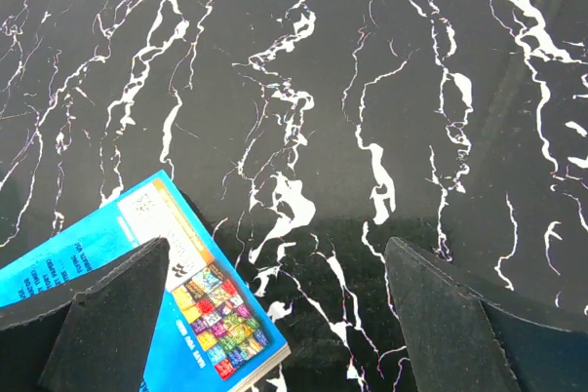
Relative to the gripper, is the bright blue book on the left? -> yes
Please tell me the depth of the bright blue book as seen from the camera. -> 175 mm
